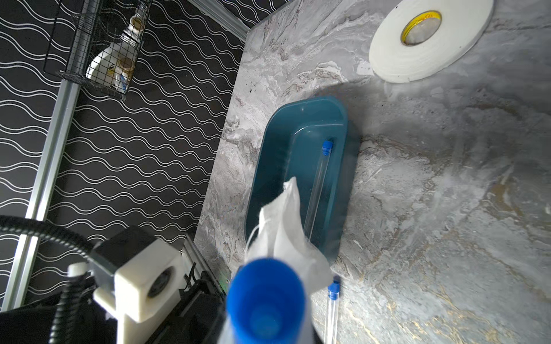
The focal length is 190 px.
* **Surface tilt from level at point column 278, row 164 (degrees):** 80
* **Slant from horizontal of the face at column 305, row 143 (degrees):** 1
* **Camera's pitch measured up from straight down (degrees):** 49
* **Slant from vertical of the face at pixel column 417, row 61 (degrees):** 85
